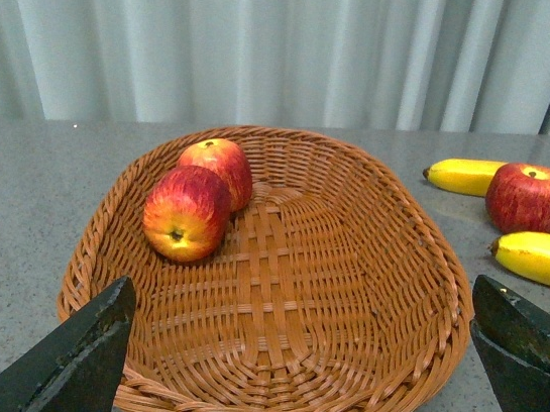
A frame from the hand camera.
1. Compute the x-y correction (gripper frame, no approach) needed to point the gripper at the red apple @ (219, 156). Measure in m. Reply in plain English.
The in-plane displacement from the gripper axis to the red apple @ (219, 156) amounts to 0.045m to the left and 0.074m down.
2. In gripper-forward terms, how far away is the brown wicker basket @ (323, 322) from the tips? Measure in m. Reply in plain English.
The gripper's remaining advance to be level with the brown wicker basket @ (323, 322) is 0.118m.
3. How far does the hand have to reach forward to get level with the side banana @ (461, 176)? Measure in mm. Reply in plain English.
The forward offset of the side banana @ (461, 176) from the gripper's fingertips along the approach axis is 330mm.
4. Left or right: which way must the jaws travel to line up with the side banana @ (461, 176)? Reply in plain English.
For alignment with the side banana @ (461, 176), the direction of travel is right.
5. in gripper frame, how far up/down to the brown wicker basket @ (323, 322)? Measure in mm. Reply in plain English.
The up/down offset of the brown wicker basket @ (323, 322) from the tool axis, in the gripper's own frame, is 142mm down.
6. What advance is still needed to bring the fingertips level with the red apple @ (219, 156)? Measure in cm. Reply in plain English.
The forward offset of the red apple @ (219, 156) from the gripper's fingertips along the approach axis is 24.4cm.
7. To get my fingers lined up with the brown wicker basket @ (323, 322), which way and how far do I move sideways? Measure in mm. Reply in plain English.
Relative to the jaws, the side-to-side position of the brown wicker basket @ (323, 322) is 34mm to the right.
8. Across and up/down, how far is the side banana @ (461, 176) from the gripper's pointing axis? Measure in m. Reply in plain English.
In gripper coordinates, pointing the fingers straight at the side banana @ (461, 176) calls for a shift of 0.220m to the right and 0.137m down.
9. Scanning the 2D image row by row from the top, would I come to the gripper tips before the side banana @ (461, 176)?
No.
